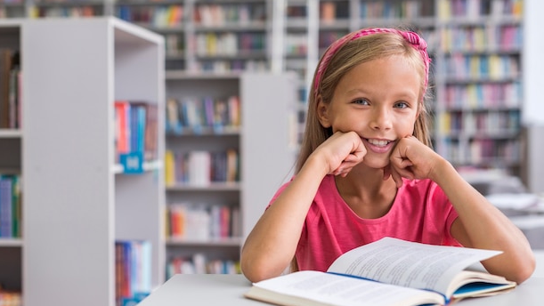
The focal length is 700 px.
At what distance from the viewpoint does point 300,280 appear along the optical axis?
3.18ft

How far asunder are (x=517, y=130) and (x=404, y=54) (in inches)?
275

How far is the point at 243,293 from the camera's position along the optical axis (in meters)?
0.97

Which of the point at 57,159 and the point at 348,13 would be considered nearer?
the point at 57,159

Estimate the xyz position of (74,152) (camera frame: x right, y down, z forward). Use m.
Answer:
(-0.73, 0.00, 2.62)

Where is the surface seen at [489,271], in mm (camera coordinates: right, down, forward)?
(330, 181, 1069)

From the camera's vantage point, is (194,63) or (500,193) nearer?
(500,193)

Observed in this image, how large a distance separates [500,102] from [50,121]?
620 centimetres

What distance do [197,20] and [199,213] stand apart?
356 cm

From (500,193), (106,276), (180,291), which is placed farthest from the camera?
(500,193)

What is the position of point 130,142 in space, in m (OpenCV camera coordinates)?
(-0.59, -0.04, 2.96)

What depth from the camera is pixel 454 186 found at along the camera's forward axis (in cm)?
119

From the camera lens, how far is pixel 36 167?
264cm

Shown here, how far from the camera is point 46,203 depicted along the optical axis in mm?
2628

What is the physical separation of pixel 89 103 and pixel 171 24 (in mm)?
5449

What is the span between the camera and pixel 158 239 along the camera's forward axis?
3.22 m

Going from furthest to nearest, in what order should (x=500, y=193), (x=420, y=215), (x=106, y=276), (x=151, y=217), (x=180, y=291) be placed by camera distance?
(x=500, y=193), (x=151, y=217), (x=106, y=276), (x=420, y=215), (x=180, y=291)

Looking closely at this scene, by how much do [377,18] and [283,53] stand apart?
112cm

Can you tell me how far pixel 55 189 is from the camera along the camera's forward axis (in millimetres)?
2620

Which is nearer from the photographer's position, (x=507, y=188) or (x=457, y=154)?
(x=507, y=188)

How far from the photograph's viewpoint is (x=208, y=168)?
4.95m

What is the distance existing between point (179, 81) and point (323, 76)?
3.85 meters

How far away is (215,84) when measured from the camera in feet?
16.8
